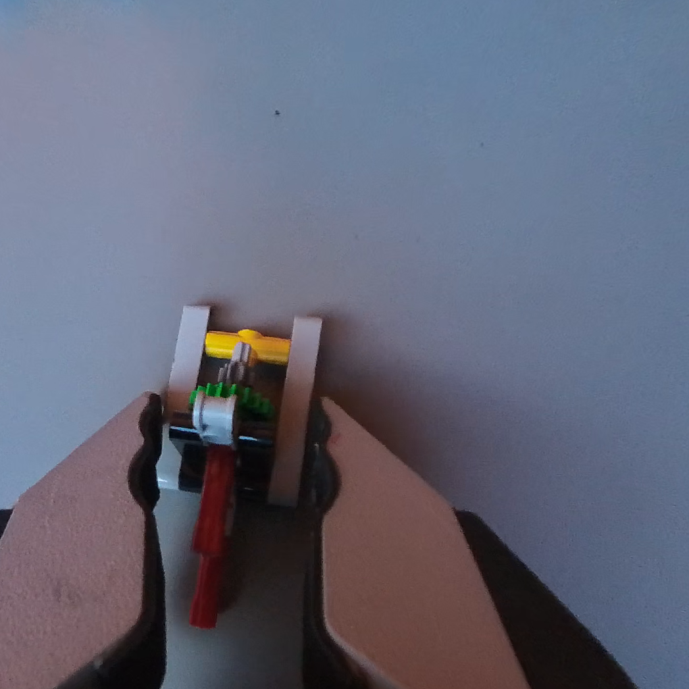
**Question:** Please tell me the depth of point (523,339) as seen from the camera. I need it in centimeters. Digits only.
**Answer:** 17.9

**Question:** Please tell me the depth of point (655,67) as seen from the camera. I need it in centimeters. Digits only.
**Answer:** 23.0

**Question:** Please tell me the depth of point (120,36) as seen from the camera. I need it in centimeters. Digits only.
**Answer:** 19.4

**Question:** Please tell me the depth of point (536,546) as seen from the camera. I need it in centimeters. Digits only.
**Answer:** 15.4

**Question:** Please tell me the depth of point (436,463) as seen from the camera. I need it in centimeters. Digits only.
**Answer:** 15.8

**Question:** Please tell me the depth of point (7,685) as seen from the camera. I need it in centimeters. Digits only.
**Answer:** 5.1

